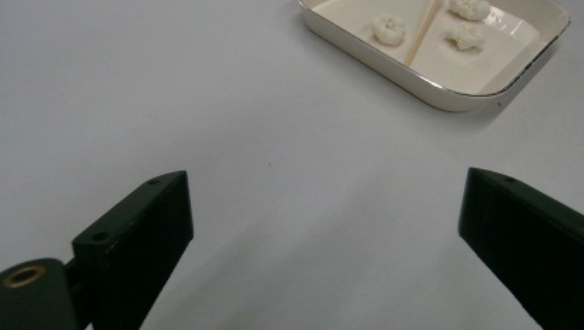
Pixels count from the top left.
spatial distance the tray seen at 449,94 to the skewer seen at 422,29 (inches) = 3.4
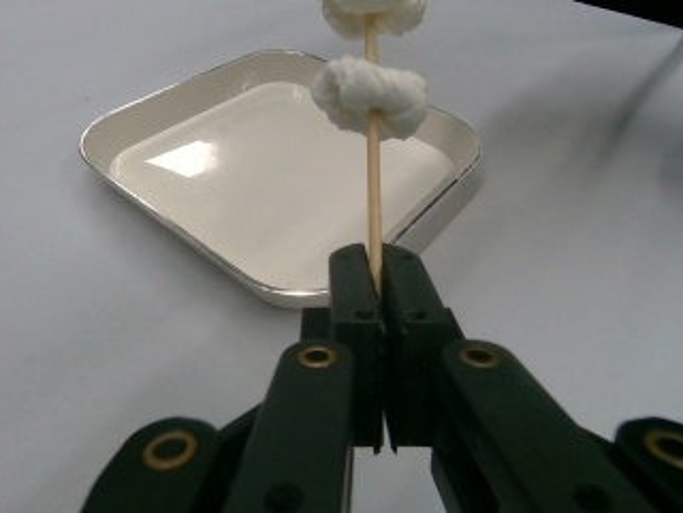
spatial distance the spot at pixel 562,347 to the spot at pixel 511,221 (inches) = 2.7
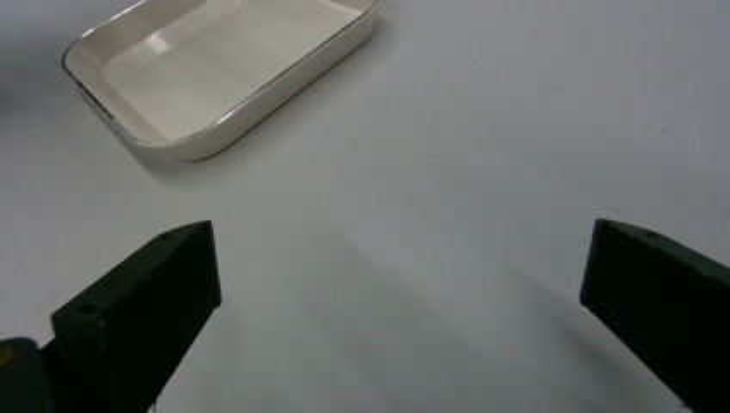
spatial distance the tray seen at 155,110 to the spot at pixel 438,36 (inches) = 6.0
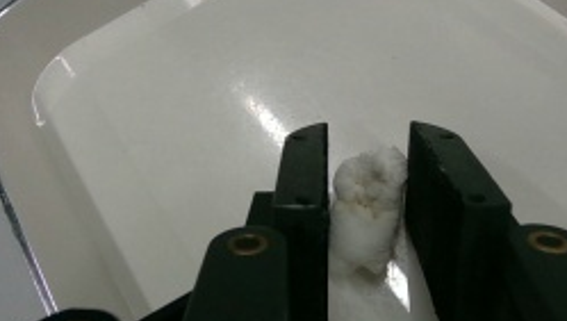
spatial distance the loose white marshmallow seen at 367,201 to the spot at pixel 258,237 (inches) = 1.0
